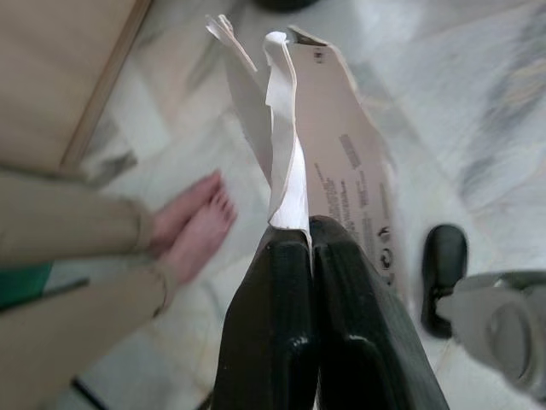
which one is more distant the spot at (202, 176) or the spot at (530, 246) Answer: The spot at (202, 176).
which one is more distant the spot at (503, 287) or the spot at (530, 207) Answer: The spot at (530, 207).
which one is more distant the spot at (457, 100) or the spot at (85, 184) Answer: The spot at (85, 184).
Camera-to-spot at (153, 103) range? Answer: 32.7 inches.
distance the spot at (202, 176) and the spot at (153, 103) Answer: 9.4 inches.
